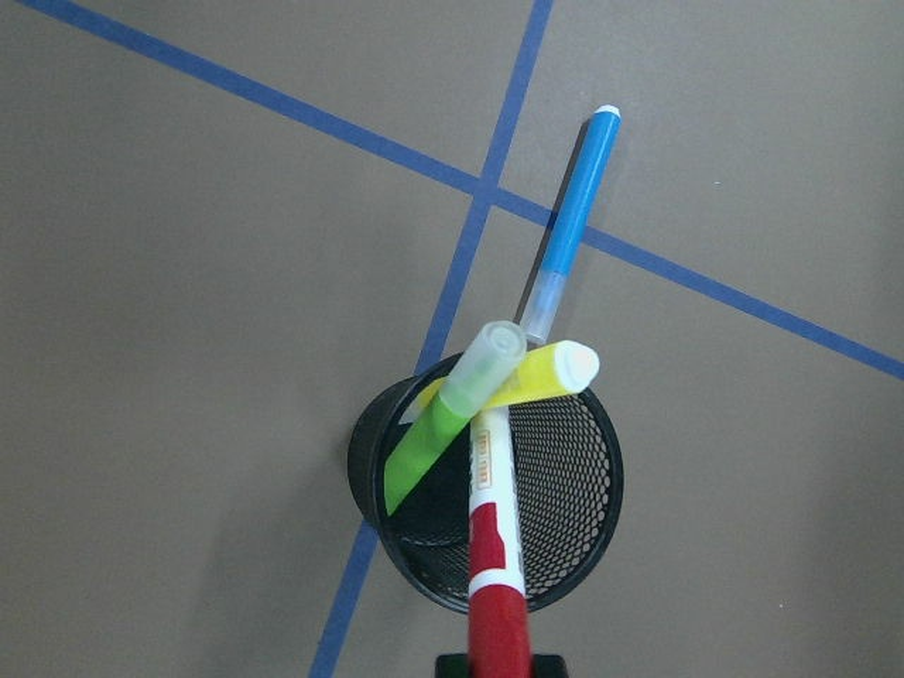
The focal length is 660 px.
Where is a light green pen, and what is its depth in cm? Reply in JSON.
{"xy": [497, 349], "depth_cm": 20.6}
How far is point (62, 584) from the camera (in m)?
0.271
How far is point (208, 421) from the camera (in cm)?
29.2
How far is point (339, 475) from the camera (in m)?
0.304
